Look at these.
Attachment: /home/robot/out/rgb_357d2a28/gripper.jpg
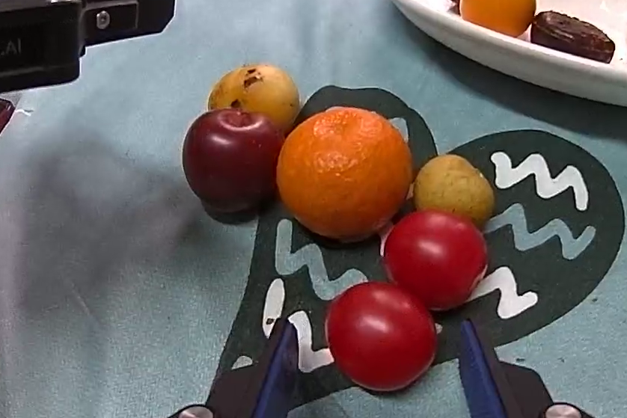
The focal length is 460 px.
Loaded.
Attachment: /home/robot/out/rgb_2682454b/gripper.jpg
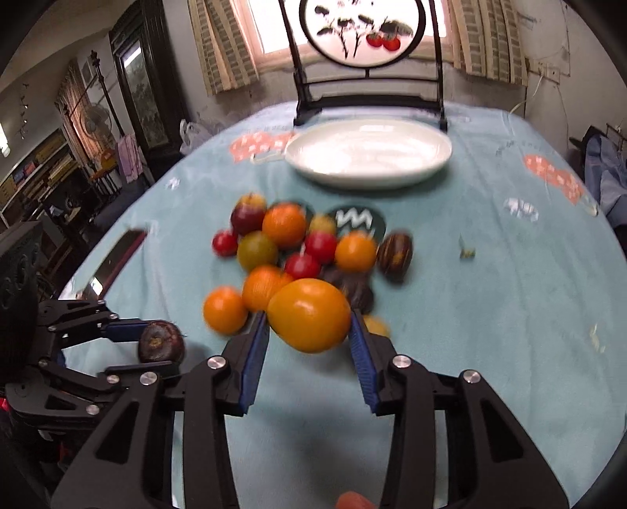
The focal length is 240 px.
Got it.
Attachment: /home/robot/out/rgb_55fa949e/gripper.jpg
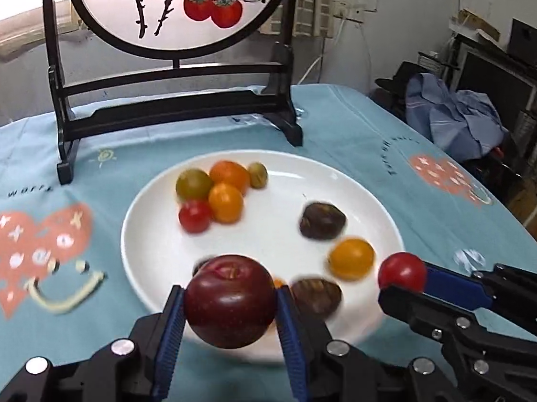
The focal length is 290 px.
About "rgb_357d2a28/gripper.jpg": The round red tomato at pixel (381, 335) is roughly 1.1 inches across.
